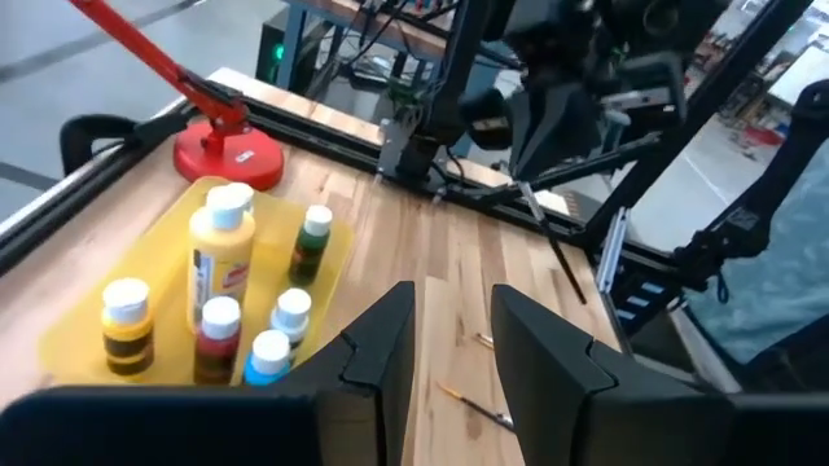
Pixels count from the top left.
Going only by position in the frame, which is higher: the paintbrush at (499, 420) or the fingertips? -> The fingertips
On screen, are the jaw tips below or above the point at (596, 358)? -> Above
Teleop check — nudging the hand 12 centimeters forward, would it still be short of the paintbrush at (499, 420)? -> Yes
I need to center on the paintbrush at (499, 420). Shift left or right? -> Right
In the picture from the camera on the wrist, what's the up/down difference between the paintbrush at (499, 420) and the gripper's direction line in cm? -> 29.3 centimeters down
